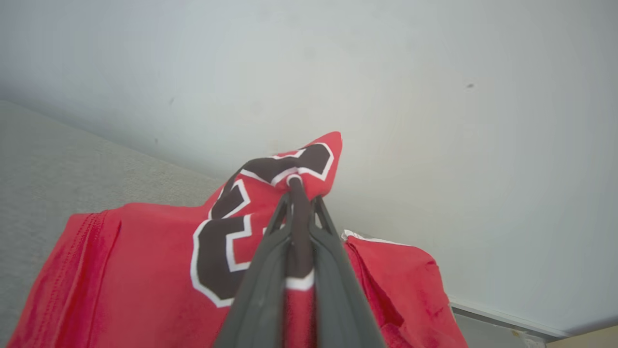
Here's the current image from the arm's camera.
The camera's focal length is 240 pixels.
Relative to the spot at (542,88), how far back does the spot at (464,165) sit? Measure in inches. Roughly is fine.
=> 3
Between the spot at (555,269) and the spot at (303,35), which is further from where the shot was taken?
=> spot at (555,269)
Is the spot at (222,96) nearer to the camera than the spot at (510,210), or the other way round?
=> spot at (222,96)
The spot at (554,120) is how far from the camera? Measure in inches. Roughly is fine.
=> 12
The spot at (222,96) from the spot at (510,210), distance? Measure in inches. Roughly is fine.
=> 20
